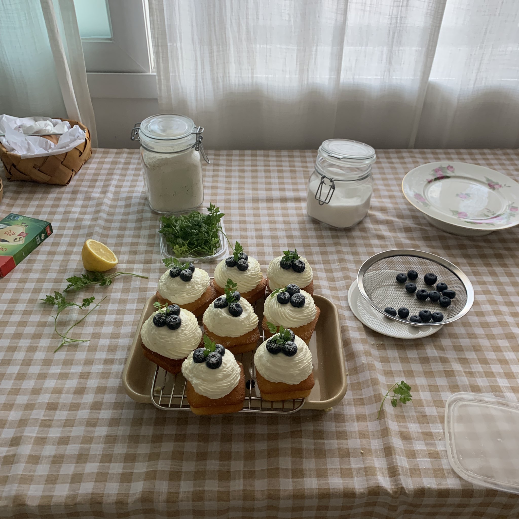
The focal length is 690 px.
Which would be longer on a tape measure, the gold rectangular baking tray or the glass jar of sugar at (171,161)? The gold rectangular baking tray
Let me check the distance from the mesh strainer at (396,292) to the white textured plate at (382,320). 5 centimeters
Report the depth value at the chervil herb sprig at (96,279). 97 centimeters
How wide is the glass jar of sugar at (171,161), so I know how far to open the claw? 10 centimeters
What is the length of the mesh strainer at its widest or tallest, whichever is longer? 16 centimeters
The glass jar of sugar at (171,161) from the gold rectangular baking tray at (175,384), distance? 36 centimeters
